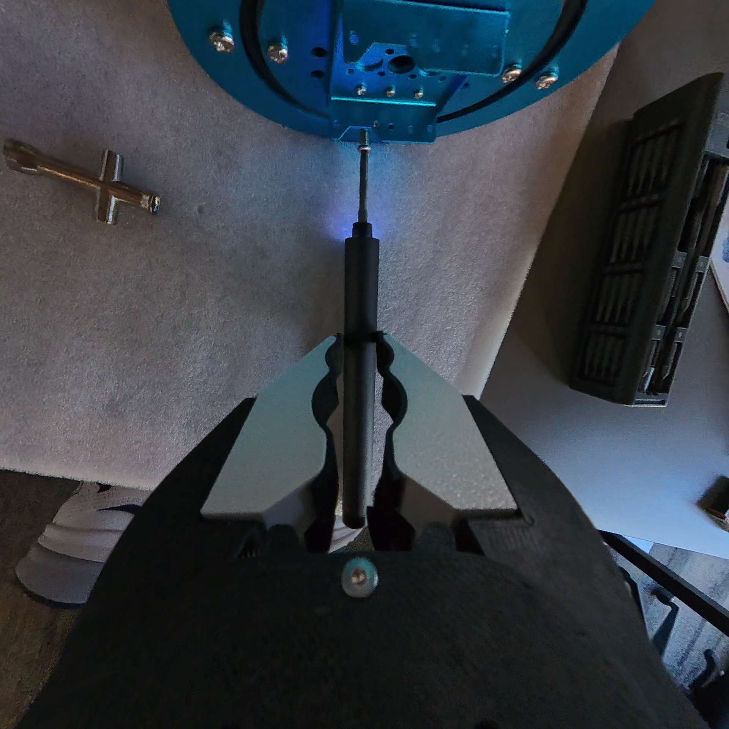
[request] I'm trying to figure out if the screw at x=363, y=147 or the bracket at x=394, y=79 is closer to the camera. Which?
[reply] the bracket
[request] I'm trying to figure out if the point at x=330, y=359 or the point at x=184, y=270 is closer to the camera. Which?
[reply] the point at x=330, y=359
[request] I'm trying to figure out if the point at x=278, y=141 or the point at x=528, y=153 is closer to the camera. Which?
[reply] the point at x=278, y=141
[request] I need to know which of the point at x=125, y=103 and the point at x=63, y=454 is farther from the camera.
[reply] the point at x=63, y=454
